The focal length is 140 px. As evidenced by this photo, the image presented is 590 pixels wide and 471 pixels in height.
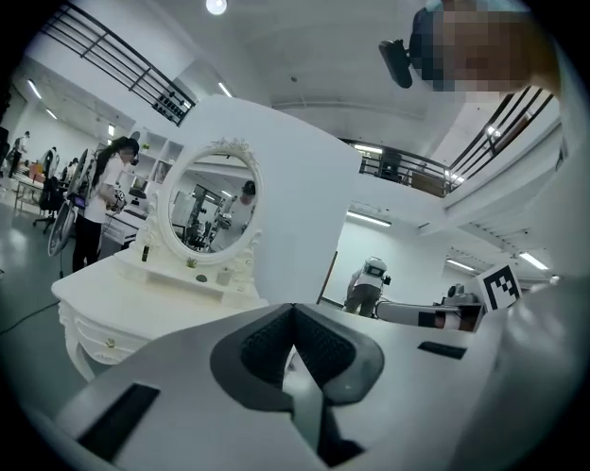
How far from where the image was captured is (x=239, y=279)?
0.761 meters

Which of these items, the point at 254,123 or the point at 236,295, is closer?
the point at 236,295

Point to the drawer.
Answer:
[104, 340]

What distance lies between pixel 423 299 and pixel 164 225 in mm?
4960

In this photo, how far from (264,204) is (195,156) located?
453 millimetres

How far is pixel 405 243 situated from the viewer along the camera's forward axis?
333.0 cm

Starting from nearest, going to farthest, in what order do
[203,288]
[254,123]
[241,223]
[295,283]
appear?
[203,288] < [241,223] < [295,283] < [254,123]

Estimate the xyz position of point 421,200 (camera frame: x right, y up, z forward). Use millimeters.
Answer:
(2479, 679, 2209)

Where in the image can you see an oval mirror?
[207,204]

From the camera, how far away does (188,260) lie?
608 mm

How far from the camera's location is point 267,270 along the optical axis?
1.048m

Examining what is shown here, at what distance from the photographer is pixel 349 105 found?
11.741 feet

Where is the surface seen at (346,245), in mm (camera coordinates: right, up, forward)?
(1384, -283, 3700)

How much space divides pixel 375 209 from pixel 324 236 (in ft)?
9.630

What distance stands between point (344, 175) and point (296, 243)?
659mm

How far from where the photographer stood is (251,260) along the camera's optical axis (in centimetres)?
79.4

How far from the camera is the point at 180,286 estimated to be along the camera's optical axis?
574 millimetres

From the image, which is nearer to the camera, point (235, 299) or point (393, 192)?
point (235, 299)

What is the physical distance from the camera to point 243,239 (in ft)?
2.472
